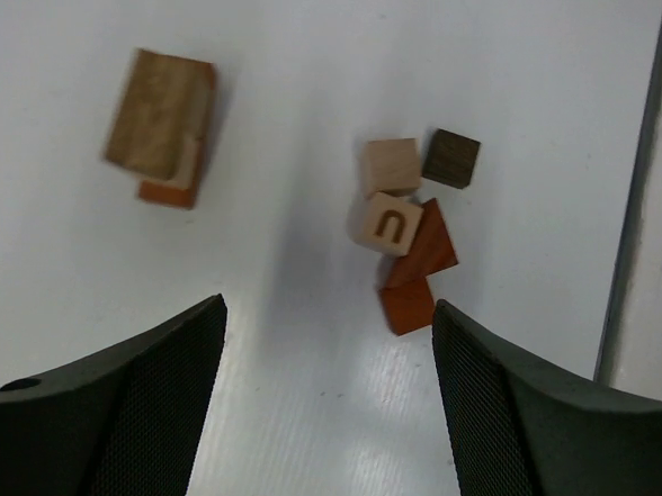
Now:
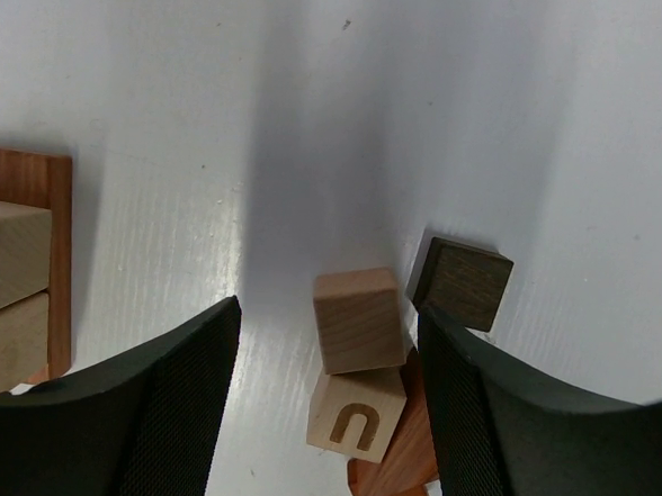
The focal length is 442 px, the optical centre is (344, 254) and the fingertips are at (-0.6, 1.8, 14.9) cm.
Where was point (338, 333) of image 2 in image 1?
[382, 163]
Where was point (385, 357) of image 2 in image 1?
[409, 180]
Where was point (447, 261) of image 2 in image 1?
[442, 138]
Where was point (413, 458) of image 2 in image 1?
[429, 248]
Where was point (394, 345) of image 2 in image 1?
[415, 172]
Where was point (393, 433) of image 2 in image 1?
[415, 232]
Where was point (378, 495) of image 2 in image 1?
[404, 279]
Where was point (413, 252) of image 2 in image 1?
[424, 136]
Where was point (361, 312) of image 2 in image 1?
[396, 150]
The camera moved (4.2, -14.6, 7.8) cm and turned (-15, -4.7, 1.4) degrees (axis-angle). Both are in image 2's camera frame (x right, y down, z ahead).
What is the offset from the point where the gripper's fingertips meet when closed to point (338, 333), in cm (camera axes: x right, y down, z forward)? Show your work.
Match in image 1: (382, 163)
Lens distortion: small
Corrected for the turn = (382, 163) rotated by (15, 4.7, -1.4) degrees = (421, 29)
Parallax in y = 29 - 333 = -304 px
Pixels from centre = 29 - 254 = -225 px
Depth = (focal length * move down - pixels from centre * move ahead) / parallax = (442 * (-14.6) - (-225) * 7.8) / (-304) = (-6453.2 - (-1755)) / (-304) = -4698.2 / (-304) = 15.5 cm
Right of the camera = (x - centre x) * depth / focal length = (338 - 344) * 15.5 / 442 = -0.2 cm
Down from the camera = (y - centre y) * depth / focal length = (333 - 254) * 15.5 / 442 = 2.8 cm
Offset = (right, down, depth) - fingertips = (-0.2, 2.8, 15.5) - (-0.6, 1.8, 14.9) = (0.4, 1.0, 0.6) cm
Is that point where the fingertips would close? yes
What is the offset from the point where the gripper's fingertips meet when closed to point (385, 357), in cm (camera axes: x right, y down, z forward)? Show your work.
Match in image 1: (409, 180)
Lens distortion: small
Corrected for the turn = (409, 180) rotated by (15, 4.7, -1.4) degrees = (450, 48)
Parallax in y = 48 - 357 = -309 px
Pixels from centre = 48 - 254 = -206 px
Depth = (focal length * move down - pixels from centre * move ahead) / parallax = (442 * (-14.6) - (-206) * 7.8) / (-309) = (-6453.2 - (-1606.8)) / (-309) = -4846.4 / (-309) = 15.7 cm
Right of the camera = (x - centre x) * depth / focal length = (385 - 344) * 15.7 / 442 = 1.5 cm
Down from the camera = (y - centre y) * depth / focal length = (357 - 254) * 15.7 / 442 = 3.7 cm
Offset = (right, down, depth) - fingertips = (1.5, 3.7, 15.7) - (-0.6, 1.8, 14.9) = (2.1, 1.9, 0.8) cm
Is that point where the fingertips would close? maybe
